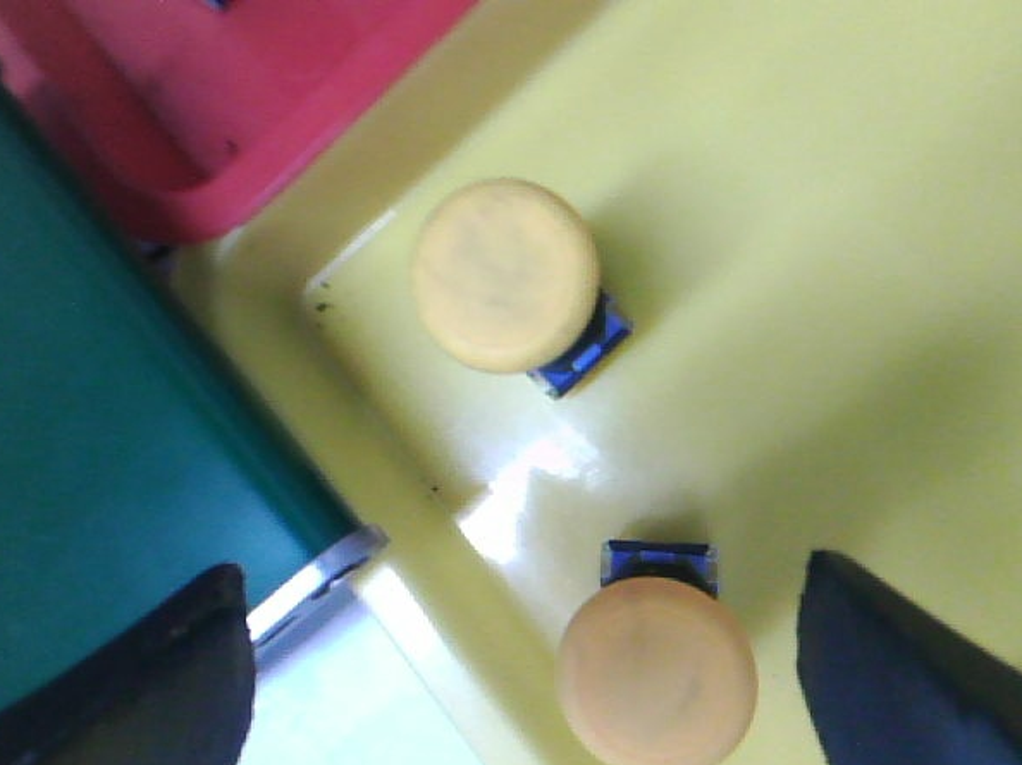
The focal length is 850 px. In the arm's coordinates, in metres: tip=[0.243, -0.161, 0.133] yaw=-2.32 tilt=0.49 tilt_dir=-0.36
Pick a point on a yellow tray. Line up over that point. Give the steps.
Yellow tray: at (871, 258)
Spot straight below the gripper: (617, 556)
Error right in the picture ≈ 0.068 m
Error up in the picture ≈ 0.075 m
Picture right, in the arm's axes = (cos(yaw), sin(yaw)) = (cos(-2.32), sin(-2.32)) = (-0.681, -0.732)
Picture up, in the arm's axes = (-sin(yaw), cos(yaw)) = (0.732, -0.681)
Move = error right * picture right + error up * picture up = 0.068 * (-0.681, -0.732) + 0.075 * (0.732, -0.681) = (0.009, -0.101) m
Target = tip + move = (0.243, -0.161) + (0.009, -0.101) = (0.252, -0.262) m
Distance to move = sqrt(0.009^2 + (-0.101)^2) = 0.101 m
Lined up before moving (within 0.02 m)? 0.101 >= 0.02, so no
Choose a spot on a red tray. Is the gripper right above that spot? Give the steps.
Red tray: at (234, 86)
Spot straight below the gripper: (617, 556)
Error right in the picture ≈ -0.114 m
Error up in the picture ≈ 0.141 m
Picture right, in the arm's axes = (cos(yaw), sin(yaw)) = (cos(-2.32), sin(-2.32)) = (-0.681, -0.732)
Picture up, in the arm's axes = (-sin(yaw), cos(yaw)) = (0.732, -0.681)
Move = error right * picture right + error up * picture up = -0.114 * (-0.681, -0.732) + 0.141 * (0.732, -0.681) = (0.181, -0.013) m
Target = tip + move = (0.243, -0.161) + (0.181, -0.013) = (0.424, -0.174) m
Distance to move = sqrt(0.181^2 + (-0.013)^2) = 0.181 m
Lined up (within 0.02 m)? 0.181 >= 0.02, so no
